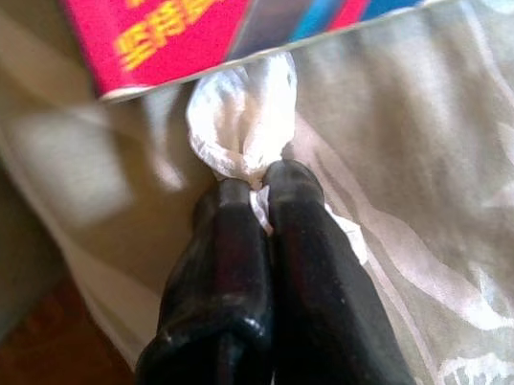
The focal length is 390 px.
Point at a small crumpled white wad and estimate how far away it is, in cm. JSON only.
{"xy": [240, 116], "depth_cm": 9.2}
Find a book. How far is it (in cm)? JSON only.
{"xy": [220, 30], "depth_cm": 6.5}
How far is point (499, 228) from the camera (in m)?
0.107
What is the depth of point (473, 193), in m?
0.103
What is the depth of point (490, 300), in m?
0.115
